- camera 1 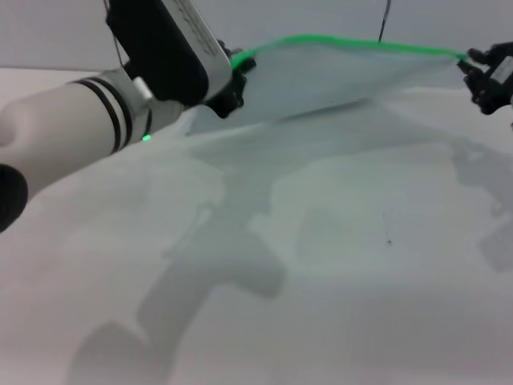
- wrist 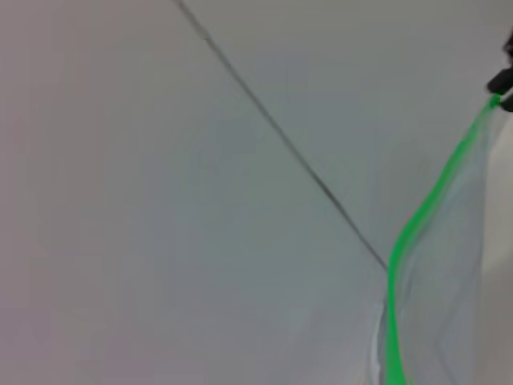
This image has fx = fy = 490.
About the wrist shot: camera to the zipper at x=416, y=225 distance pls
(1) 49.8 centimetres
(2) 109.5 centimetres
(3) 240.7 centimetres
(1) 49.8 centimetres
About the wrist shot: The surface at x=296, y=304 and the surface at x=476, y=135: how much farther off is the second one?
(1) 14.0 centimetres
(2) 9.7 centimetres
(1) 14.0 centimetres
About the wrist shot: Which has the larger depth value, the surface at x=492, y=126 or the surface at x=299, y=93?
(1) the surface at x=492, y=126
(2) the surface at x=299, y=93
(1) the surface at x=492, y=126
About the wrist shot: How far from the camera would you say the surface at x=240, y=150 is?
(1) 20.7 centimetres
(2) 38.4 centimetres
(2) 38.4 centimetres
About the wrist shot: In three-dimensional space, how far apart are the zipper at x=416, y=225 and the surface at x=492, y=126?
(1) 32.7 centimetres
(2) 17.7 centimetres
(2) 17.7 centimetres
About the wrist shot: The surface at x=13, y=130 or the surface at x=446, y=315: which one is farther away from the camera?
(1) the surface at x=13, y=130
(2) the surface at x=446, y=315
(2) the surface at x=446, y=315
